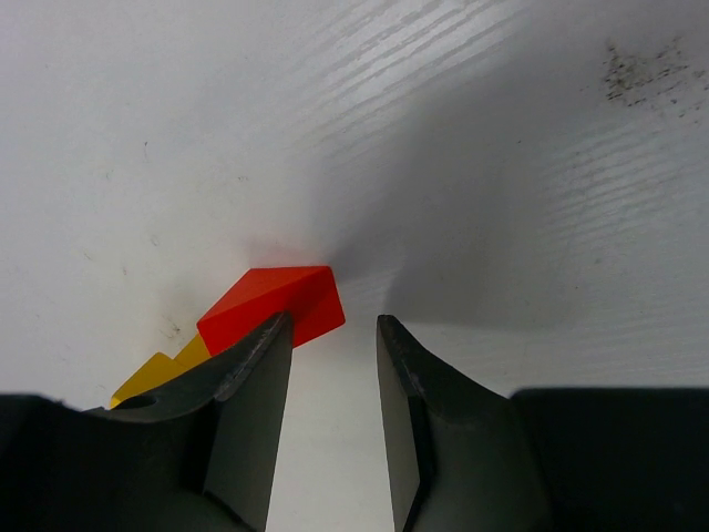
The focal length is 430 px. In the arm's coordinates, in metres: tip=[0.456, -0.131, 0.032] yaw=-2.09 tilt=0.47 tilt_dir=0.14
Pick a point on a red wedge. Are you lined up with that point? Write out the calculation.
Red wedge: at (271, 300)
Going straight down, the gripper lands at: (336, 317)
Gap right in the image ≈ -0.018 m
Gap up in the image ≈ 0.011 m
Image right, in the arm's axes = (cos(yaw), sin(yaw)) = (cos(-2.09), sin(-2.09)) = (-0.496, -0.868)
Image up, in the arm's axes = (-sin(yaw), cos(yaw)) = (0.868, -0.496)
Move = gap right · image right + gap up · image up = -0.018 · (-0.496, -0.868) + 0.011 · (0.868, -0.496) = (0.018, 0.010) m
New position = tip + move = (0.456, -0.131) + (0.018, 0.010) = (0.474, -0.121) m
Length of the move = √(0.018² + 0.010²) = 0.021 m
Lined up (within 0.02 m)? 0.021 ≥ 0.02, so no
